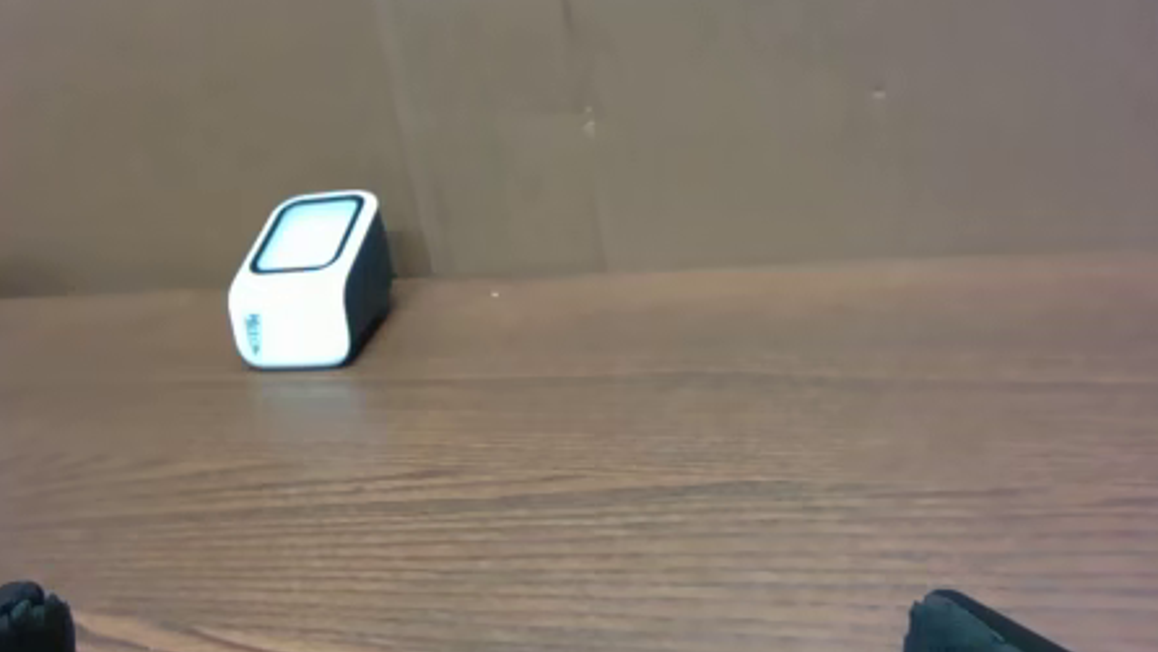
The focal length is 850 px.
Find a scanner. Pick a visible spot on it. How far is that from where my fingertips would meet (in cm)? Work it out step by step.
Where the fingertips would meet: at (502, 631), depth ≈ 9.5 cm
Scanner: at (310, 279), depth ≈ 56.7 cm
Forward = object depth − fingertip depth = 56.7 − 9.5 = 47.2 cm
Right of the fingertips ≈ -13.0 cm
Down from the fingertips ≈ -6.3 cm
Distance = √(forward² + right² + down²) = √(47.2² + (-13.0)² + (-6.3)²) = 49.4 cm
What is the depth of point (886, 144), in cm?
54.6
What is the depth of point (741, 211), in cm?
59.7
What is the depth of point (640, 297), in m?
0.591
